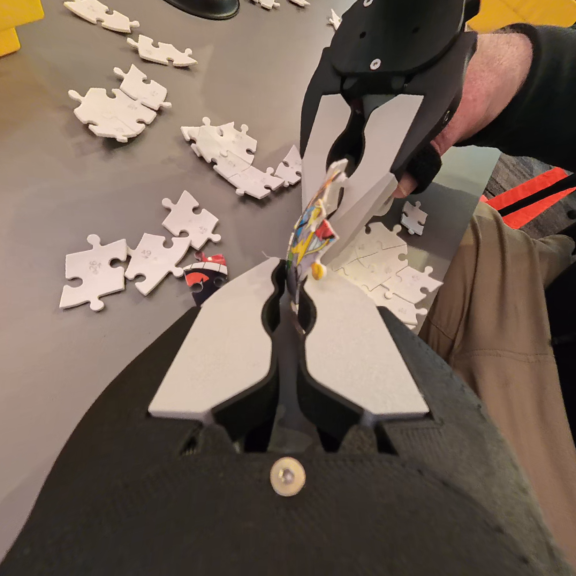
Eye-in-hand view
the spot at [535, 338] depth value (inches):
10.9
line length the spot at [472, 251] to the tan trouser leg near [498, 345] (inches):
4.5
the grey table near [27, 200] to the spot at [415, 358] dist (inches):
7.6
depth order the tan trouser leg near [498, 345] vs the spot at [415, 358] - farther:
tan trouser leg near [498, 345]
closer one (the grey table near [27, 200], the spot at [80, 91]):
grey table near [27, 200]
